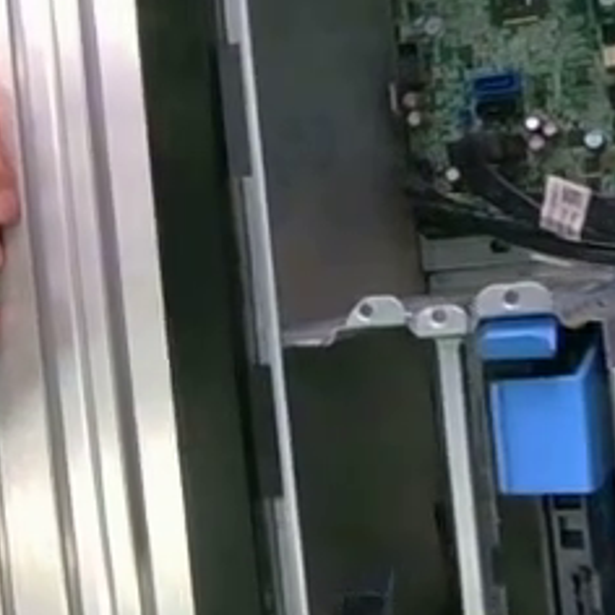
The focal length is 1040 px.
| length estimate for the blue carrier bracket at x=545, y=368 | 0.041 m |
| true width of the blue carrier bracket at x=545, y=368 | 0.028 m |
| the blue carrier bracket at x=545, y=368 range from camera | 0.239 m |
